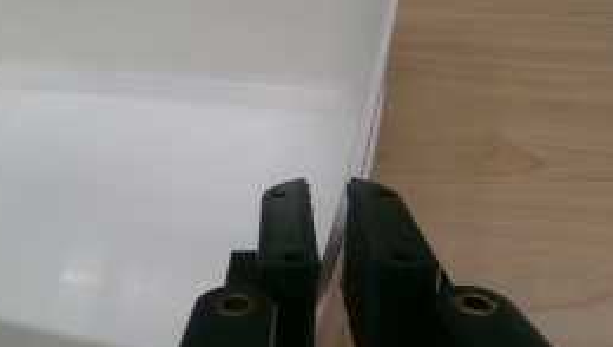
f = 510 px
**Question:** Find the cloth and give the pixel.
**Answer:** This photo doesn't show any cloth.

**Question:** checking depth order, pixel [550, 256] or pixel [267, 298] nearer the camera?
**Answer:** pixel [267, 298]

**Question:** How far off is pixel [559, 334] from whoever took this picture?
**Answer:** 186 millimeters

